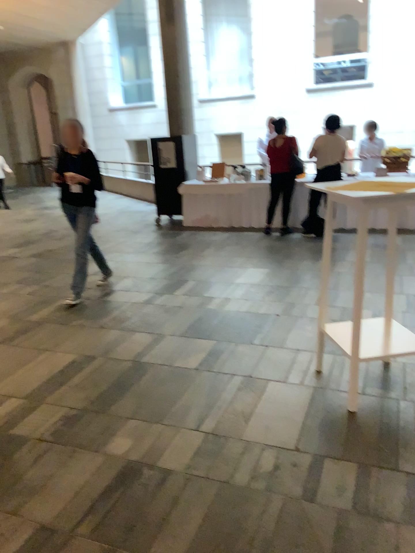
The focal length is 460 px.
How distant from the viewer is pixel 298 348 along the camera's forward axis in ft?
10.7

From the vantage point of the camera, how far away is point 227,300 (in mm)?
4273

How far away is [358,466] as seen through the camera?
2096 mm

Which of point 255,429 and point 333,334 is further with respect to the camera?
point 333,334

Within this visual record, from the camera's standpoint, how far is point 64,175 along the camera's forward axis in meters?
4.37

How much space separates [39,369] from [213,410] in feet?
4.43

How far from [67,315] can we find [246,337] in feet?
5.59

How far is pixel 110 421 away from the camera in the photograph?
256 cm

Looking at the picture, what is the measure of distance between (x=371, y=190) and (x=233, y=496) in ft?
5.20

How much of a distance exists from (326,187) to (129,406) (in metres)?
1.67

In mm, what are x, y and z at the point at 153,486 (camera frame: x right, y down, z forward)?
(-246, 946, 2061)

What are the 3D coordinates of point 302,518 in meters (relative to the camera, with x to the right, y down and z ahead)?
(0.38, 0.97, 1.84)

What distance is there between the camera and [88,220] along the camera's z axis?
15.2 ft

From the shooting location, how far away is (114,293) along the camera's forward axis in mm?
4625

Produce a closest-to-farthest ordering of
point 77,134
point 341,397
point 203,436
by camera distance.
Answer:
point 203,436
point 341,397
point 77,134

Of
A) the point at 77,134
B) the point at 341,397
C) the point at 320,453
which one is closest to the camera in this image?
the point at 320,453

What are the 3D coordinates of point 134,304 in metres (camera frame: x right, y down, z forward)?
(-0.70, 0.28, 4.31)

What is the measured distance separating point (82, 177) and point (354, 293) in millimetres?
2920

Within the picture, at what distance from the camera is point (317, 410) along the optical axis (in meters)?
2.53

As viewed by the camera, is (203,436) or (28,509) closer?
(28,509)

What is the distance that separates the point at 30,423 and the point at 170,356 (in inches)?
40.5

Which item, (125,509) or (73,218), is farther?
(73,218)

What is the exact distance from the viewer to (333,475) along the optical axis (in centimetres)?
206
